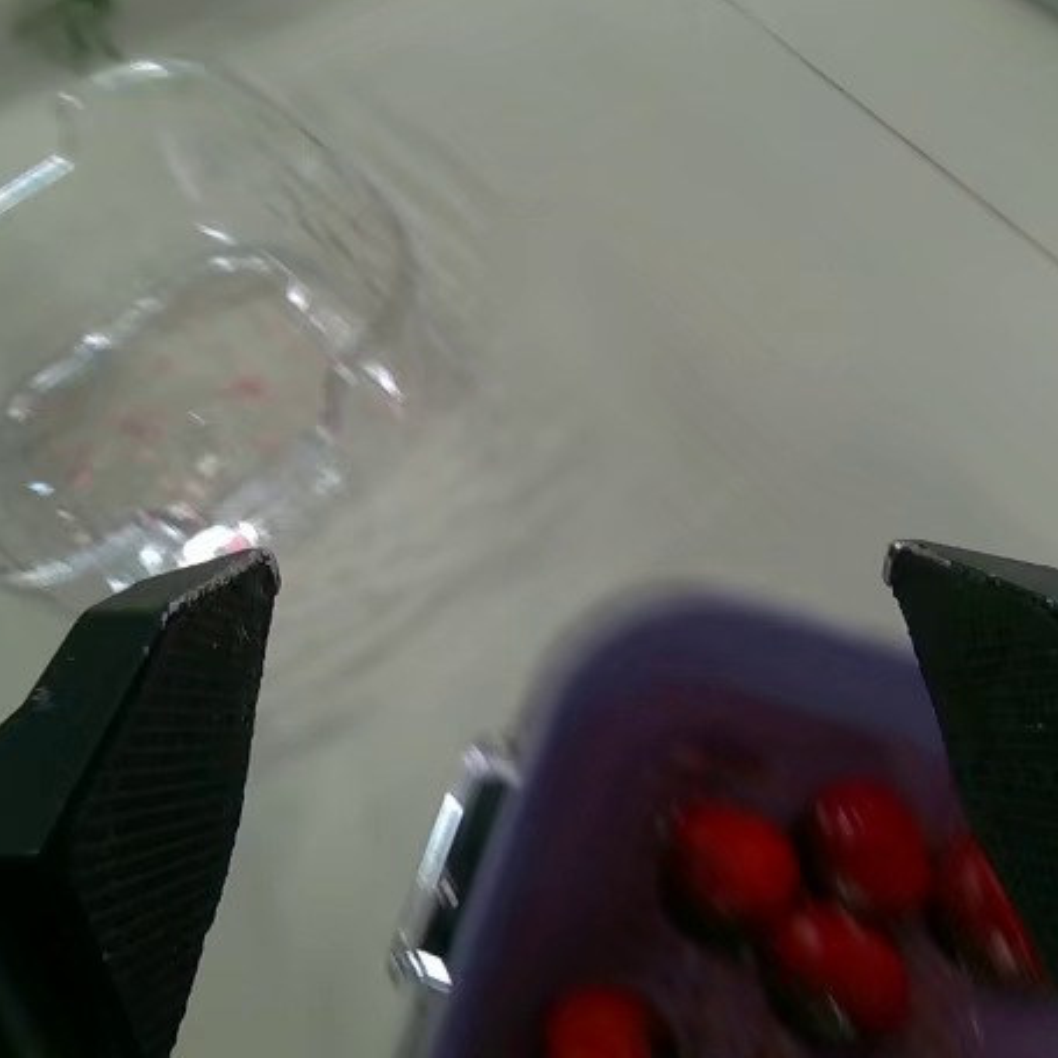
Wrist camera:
### If the gripper were lined up over the red cherry at (866,838) but meant to reach the glossy round cherry at (598,1021), which way should it shift in the image, left or right?
left

### Leave the rightmost of the two items and take the other. Which one gets taken, the red cherry at (866,838) or the glossy round cherry at (598,1021)?
the glossy round cherry

